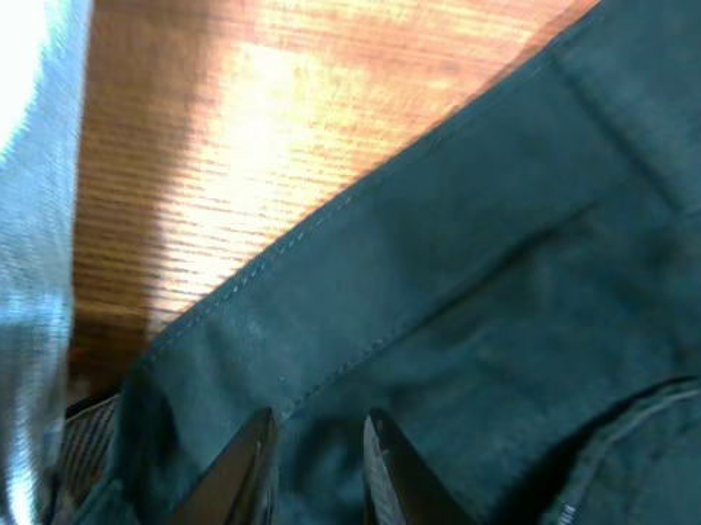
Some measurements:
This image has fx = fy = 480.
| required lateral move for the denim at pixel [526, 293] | Right |
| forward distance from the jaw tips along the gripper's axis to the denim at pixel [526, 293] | 41 millimeters |
